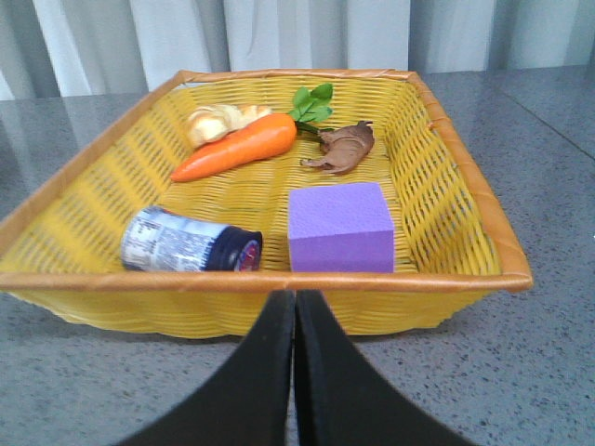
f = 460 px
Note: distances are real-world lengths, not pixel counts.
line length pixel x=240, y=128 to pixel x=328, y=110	0.100 metres
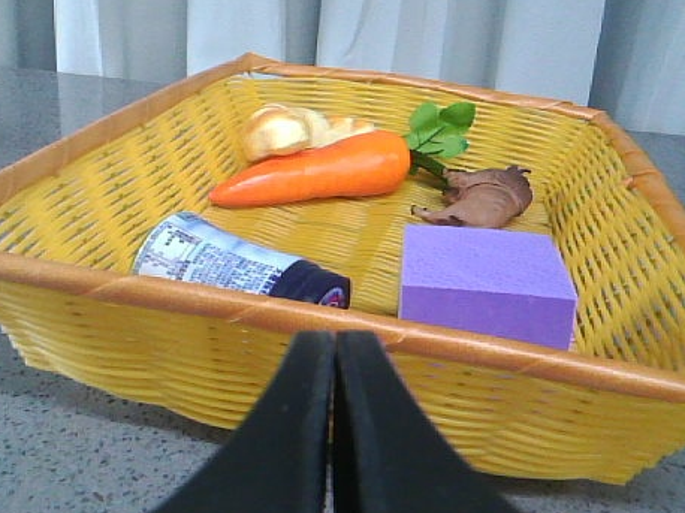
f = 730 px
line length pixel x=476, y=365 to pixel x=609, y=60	0.611 metres
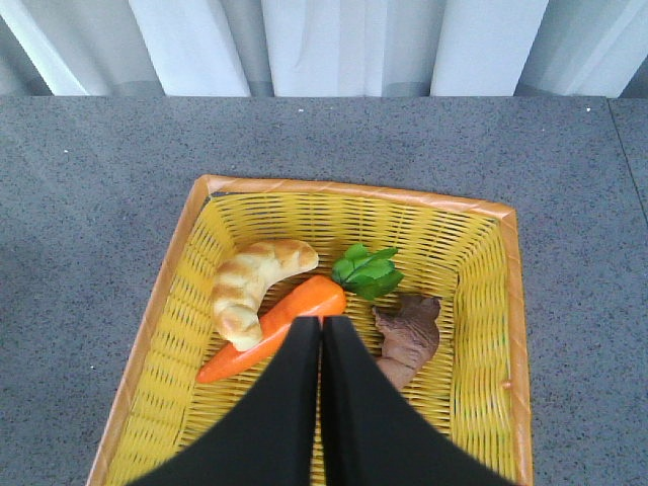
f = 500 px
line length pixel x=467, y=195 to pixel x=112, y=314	0.364 metres
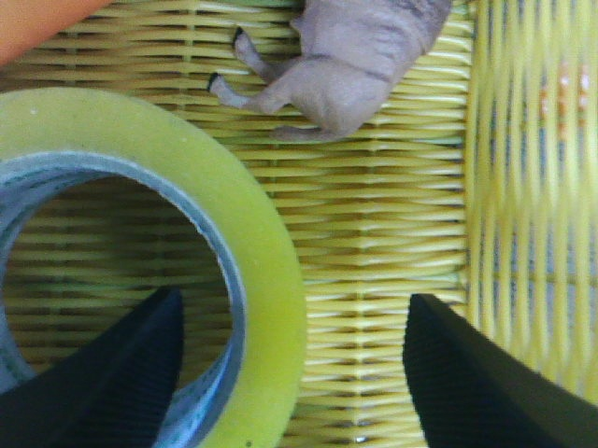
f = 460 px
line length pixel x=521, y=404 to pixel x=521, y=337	0.089 metres
